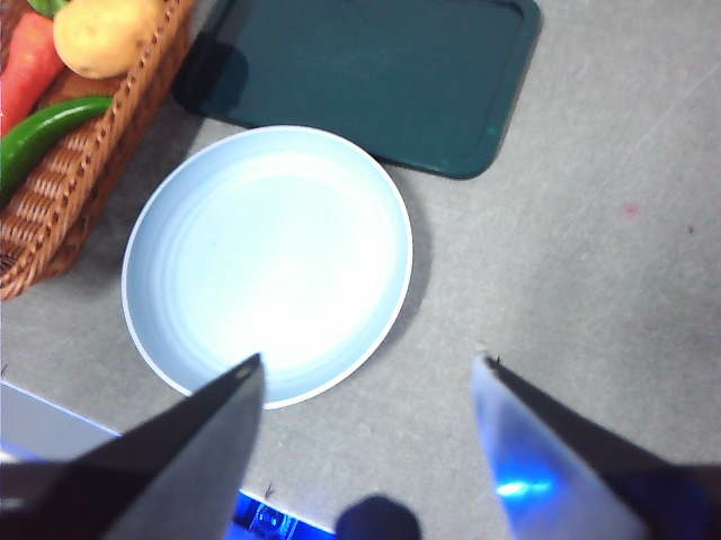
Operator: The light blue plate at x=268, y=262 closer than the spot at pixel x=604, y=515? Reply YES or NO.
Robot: NO
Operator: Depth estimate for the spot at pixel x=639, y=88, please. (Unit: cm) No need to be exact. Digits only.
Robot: 36
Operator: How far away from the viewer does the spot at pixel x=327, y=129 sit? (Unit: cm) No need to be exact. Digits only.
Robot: 38
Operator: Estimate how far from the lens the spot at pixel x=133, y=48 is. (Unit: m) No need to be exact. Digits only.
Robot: 0.37
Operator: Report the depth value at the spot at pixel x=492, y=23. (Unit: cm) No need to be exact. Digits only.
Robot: 39
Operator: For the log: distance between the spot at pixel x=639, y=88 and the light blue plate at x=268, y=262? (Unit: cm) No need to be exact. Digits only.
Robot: 29
